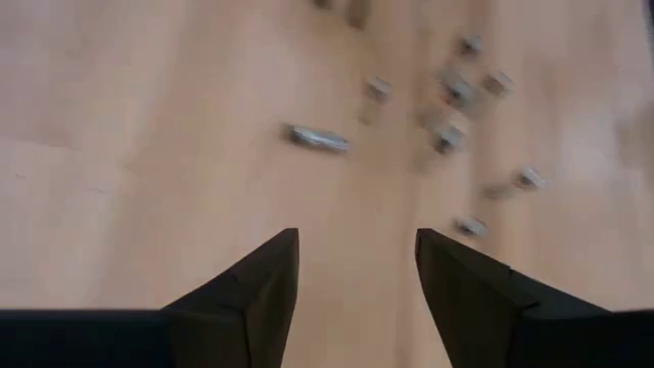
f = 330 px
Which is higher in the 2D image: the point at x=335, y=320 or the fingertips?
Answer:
the fingertips
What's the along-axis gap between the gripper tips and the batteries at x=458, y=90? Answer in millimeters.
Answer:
179mm
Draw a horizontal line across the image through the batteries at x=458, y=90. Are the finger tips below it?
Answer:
yes
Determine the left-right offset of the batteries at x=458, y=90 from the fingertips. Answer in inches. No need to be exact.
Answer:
right by 4in
